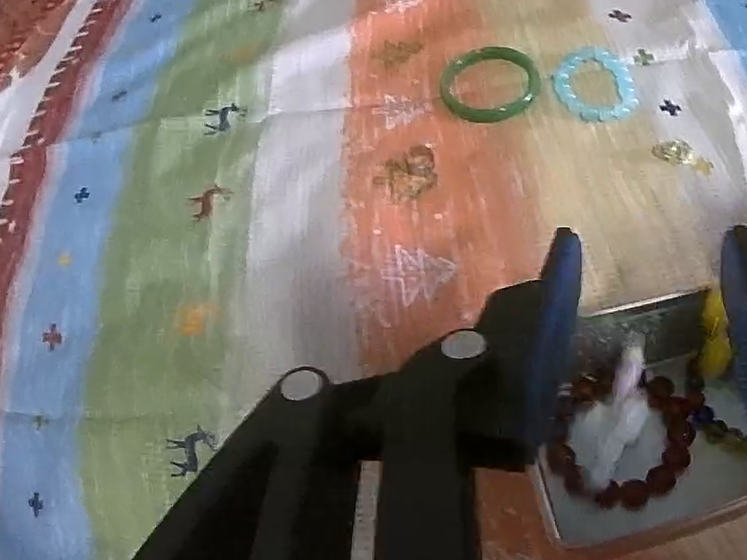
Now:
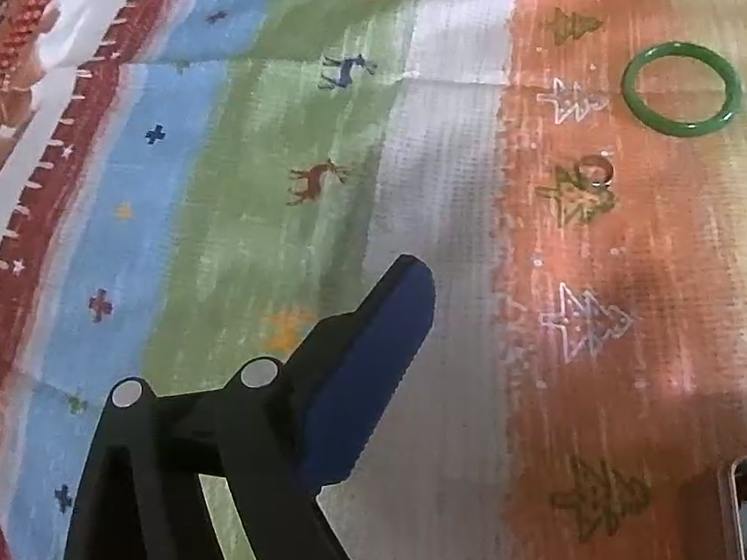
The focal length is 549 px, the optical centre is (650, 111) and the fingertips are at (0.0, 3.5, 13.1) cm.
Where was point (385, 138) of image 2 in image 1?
[256, 162]
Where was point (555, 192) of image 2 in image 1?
[389, 179]
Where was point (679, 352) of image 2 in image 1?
[497, 285]
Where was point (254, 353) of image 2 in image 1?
[171, 342]
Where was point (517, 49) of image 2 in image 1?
[355, 78]
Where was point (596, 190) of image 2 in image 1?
[422, 173]
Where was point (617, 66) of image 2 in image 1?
[436, 77]
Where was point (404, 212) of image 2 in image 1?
[274, 213]
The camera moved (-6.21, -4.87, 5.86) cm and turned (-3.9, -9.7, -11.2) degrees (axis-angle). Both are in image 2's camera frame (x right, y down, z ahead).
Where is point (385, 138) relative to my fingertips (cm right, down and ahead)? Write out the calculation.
In image 1: (256, 162)
Lens distortion: too large to triangulate
Estimated depth ≈ 27.6 cm
Right of the camera ≈ -14.5 cm
Down from the camera ≈ 1.5 cm
Offset = (right, down, depth) - fingertips = (-14.5, 1.5, 27.6) - (0.0, 3.5, 13.1) = (-14.5, -2.0, 14.5) cm
Between the fingers? no
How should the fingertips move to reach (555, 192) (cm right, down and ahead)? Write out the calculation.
In image 1: (389, 179)
Lens distortion: noticeable, but triangulation still works here
Without the rotation = (389, 179) rotated by (3.9, 9.7, 11.2) degrees = (492, 99)
Parallax in y = 99 - 192 = -93 px
Pixels from centre = 99 - 111 = -12 px
Depth = (focal length · move down - pixels from centre · move ahead) / parallax = (549 · (-4.87) - (-12) · 5.86) / (-93) = (-2673.63 - (-70.32)) / (-93) = -2603.31 / (-93) = 28.0 cm
Right of the camera = (x - centre x) · depth / focal length = (555 - 650) · 28.0 / 549 = -4.8 cm
Down from the camera = (y - centre y) · depth / focal length = (192 - 111) · 28.0 / 549 = 4.1 cm
Offset = (right, down, depth) - fingertips = (-4.8, 4.1, 28.0) - (0.0, 3.5, 13.1) = (-4.8, 0.6, 14.9) cm
Between the fingers? no
